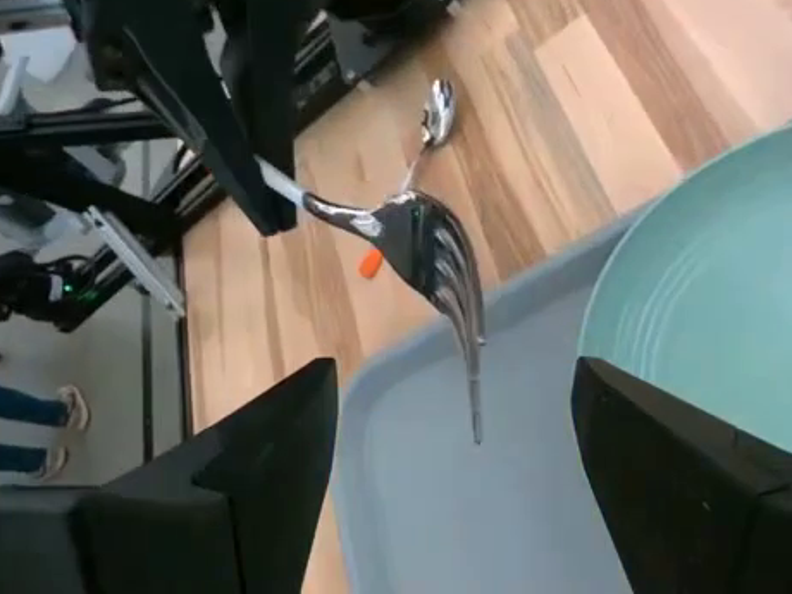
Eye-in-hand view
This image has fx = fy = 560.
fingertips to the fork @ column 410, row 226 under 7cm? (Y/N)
Y
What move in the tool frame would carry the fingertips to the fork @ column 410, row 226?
left 0.9cm, up 2.2cm, forward 3.4cm
